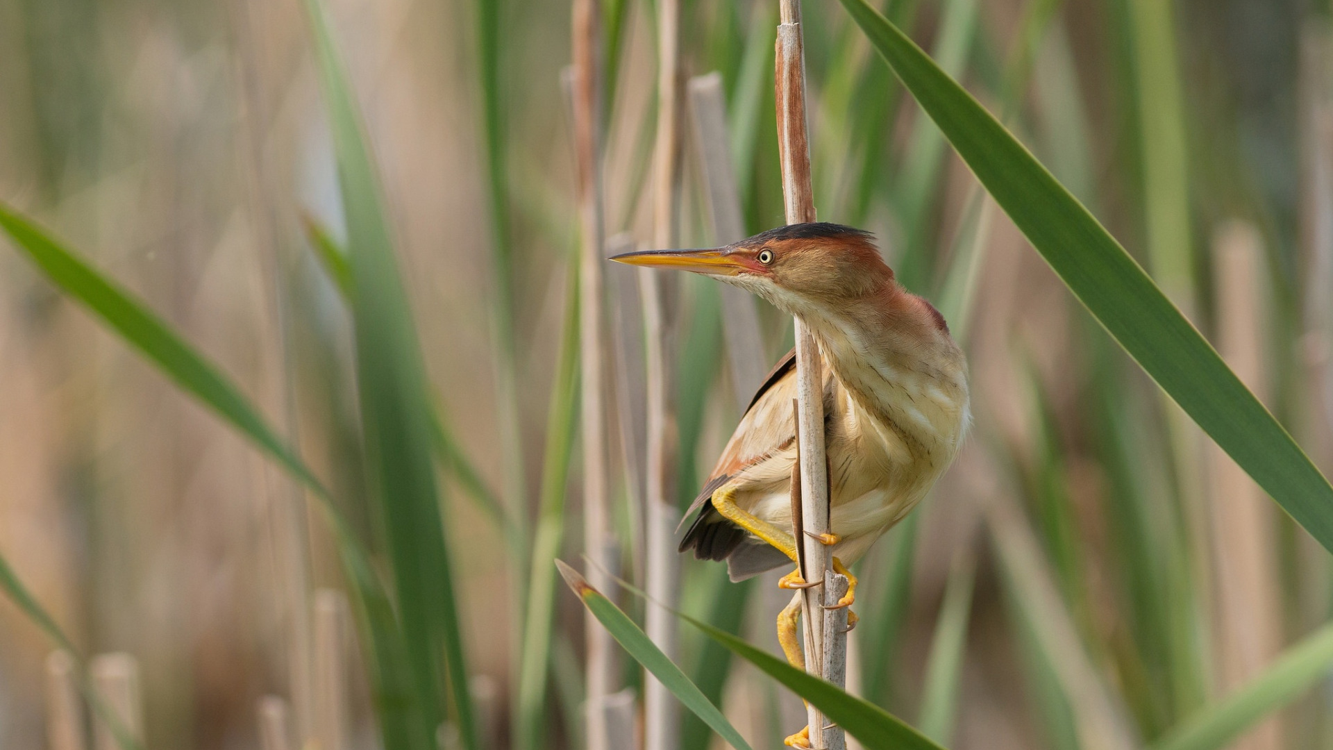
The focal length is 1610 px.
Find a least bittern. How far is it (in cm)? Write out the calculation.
Pixel: (861, 403)
Opposite edges: (789, 744), (850, 227)
Size in the image = sqrt((850 - 789)^2 + (744 - 227)^2) = 521 px
Physical size ≈ 19.0 cm
Depth = focal length * physical size / size in the image = 1610 * 19.0 / 521 = 58.7 cm
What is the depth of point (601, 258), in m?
0.67
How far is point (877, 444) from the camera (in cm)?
59.6
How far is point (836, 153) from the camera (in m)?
0.70
